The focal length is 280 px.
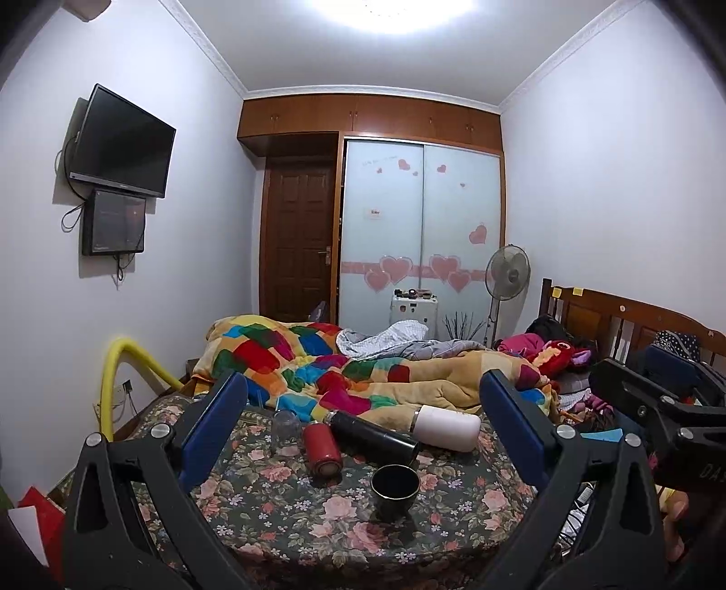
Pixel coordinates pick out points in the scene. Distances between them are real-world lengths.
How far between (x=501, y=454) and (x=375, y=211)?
214.1 cm

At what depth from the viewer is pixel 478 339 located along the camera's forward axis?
7.515ft

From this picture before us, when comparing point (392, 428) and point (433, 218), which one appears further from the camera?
point (433, 218)

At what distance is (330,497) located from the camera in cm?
38.1

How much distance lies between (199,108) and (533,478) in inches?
92.25

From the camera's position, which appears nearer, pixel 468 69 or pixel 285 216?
pixel 468 69

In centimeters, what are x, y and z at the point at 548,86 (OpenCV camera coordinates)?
(137.7, -153.9, 129.9)

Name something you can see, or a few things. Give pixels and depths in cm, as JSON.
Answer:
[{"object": "patchwork quilt", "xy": [317, 363], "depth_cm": 111.1}, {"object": "floral tablecloth", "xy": [281, 508], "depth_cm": 34.2}]

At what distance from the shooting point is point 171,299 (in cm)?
151.5

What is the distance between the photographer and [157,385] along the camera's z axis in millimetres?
1288

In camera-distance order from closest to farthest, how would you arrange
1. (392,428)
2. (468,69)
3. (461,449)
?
(461,449), (392,428), (468,69)

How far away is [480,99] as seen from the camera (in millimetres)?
2059

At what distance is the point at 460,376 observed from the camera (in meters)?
0.891

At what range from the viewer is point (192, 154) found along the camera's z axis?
1536mm

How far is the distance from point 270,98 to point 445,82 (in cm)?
166.2

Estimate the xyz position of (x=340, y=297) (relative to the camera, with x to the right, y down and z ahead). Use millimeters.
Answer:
(-211, 48, 2446)

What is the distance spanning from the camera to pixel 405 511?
0.333 m

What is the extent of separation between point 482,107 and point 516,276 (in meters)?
1.723
